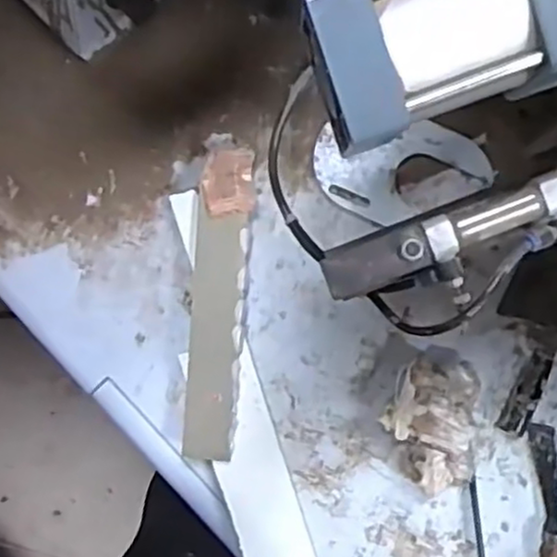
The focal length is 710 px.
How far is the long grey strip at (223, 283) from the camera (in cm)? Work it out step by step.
Edge pixels: (229, 144), (202, 460)
Actual span ≈ 31.9 cm
Span in the image = √((229 − 202)² + (460 − 144)²) = 317 px
Distance = focal length × actual span ÷ span in the image = 710 × 31.9 ÷ 317 = 71.4 cm
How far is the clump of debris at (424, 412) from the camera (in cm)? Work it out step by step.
Edge pixels: (436, 347), (426, 494)
Actual span ≈ 14.3 cm
Span in the image = √((436 − 426)² + (494 − 347)²) = 147 px
Distance = focal length × actual span ÷ span in the image = 710 × 14.3 ÷ 147 = 69.1 cm
